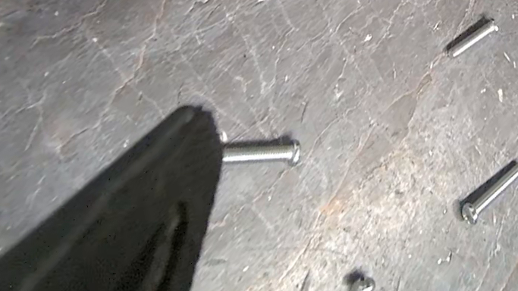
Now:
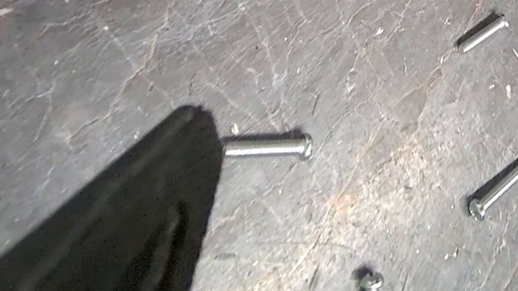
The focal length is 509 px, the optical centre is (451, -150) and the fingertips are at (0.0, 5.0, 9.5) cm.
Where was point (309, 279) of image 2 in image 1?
[299, 284]
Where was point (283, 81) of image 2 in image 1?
[272, 88]
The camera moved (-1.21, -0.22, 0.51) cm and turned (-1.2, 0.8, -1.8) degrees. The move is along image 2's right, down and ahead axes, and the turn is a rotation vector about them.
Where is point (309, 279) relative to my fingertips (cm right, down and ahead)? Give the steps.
Match in image 1: (299, 284)
Lens distortion: small
Corrected for the turn = (299, 284) rotated by (1.2, -0.8, 1.8) degrees = (281, 263)
Parallax in x = 281 - 309 = -28 px
Pixels from centre = 281 - 451 = -170 px
Depth = (focal length × move right - pixels from centre × move ahead) / parallax = (509 × (-1.21) - (-170) × 0.51) / (-28) = (-615.89 - (-86.7)) / (-28) = -529.19 / (-28) = 18.9 cm
Right of the camera ≈ -5.3 cm
Down from the camera ≈ 15.0 cm
From the fingertips = (right, down, depth) - fingertips = (-5.3, 15.0, 18.9) - (0.0, 5.0, 9.5) = (-5.3, 10.0, 9.4) cm
Between the fingers? no
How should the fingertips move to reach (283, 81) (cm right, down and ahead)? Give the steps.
Match in image 1: (272, 88)
Lens distortion: small
Corrected for the turn = (272, 88) rotated by (1.2, -0.8, 1.8) degrees = (258, 71)
Parallax in x = 258 - 283 = -25 px
Pixels from centre = 258 - 451 = -193 px
Depth = (focal length × move right - pixels from centre × move ahead) / parallax = (509 × (-1.21) - (-193) × 0.51) / (-25) = (-615.89 - (-98.43)) / (-25) = -517.46 / (-25) = 20.7 cm
Right of the camera ≈ -6.9 cm
Down from the camera ≈ 8.8 cm
From the fingertips = (right, down, depth) - fingertips = (-6.9, 8.8, 20.7) - (0.0, 5.0, 9.5) = (-6.9, 3.8, 11.2) cm
Between the fingers? no
